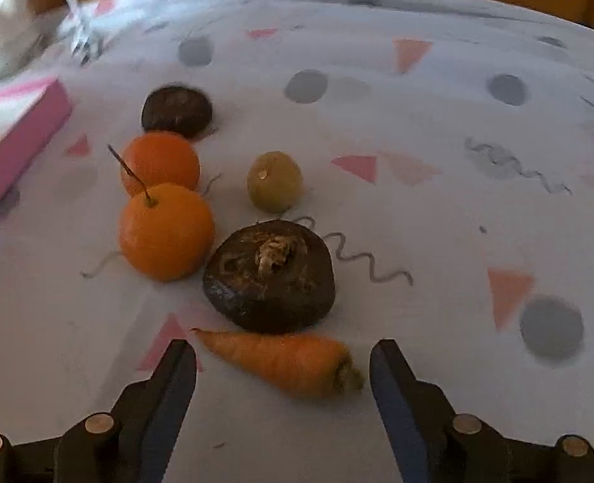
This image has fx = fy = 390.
the surface at <179, 366> z-depth: 0.099 m
the surface at <107, 120> depth estimate: 0.244 m
the surface at <496, 287> depth from viewpoint: 0.146 m
sensor-to-surface at <266, 464> distance: 0.112 m
the surface at <51, 146> depth value: 0.233 m
est. distance the surface at <266, 464> to the surface at <258, 301>: 0.055 m
farther from lens, the surface at <477, 194> or the surface at <258, 301>: The surface at <477, 194>
